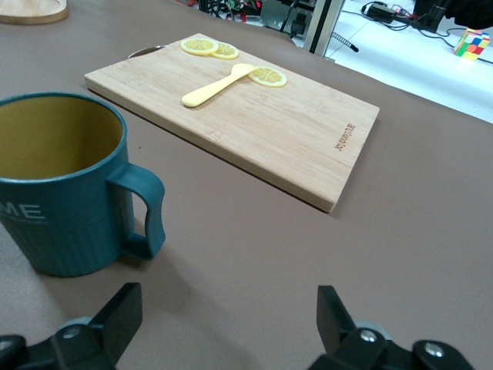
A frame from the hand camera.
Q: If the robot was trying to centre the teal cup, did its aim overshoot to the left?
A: no
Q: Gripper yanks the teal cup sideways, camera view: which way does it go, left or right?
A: right
